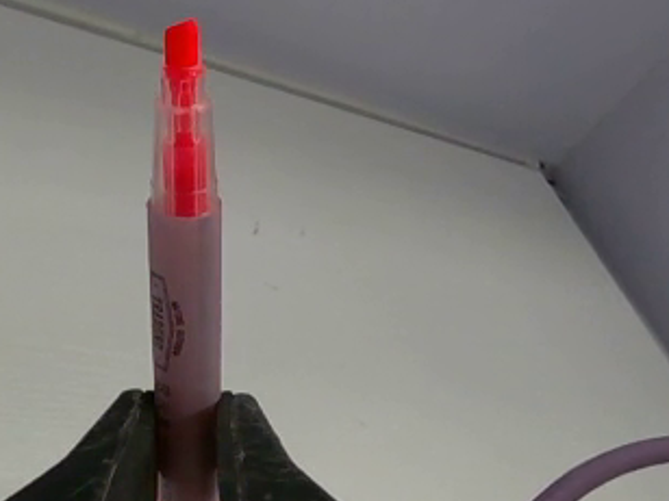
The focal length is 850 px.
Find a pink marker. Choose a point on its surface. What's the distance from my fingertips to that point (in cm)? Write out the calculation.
Where the fingertips would meet: pixel (187, 408), depth ≈ 14.9 cm
Pink marker: pixel (183, 207), depth ≈ 12.1 cm
Forward = object depth − fingertip depth = 12.1 − 14.9 = -2.8 cm
Right of the fingertips ≈ 0.0 cm
Down from the fingertips ≈ -3.2 cm
Total distance = √(forward² + right² + down²) = √((-2.8)² + 0.0² + (-3.2)²) = 4.3 cm
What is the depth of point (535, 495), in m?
0.548
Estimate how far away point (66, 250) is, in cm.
47.7
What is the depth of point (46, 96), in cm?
56.4
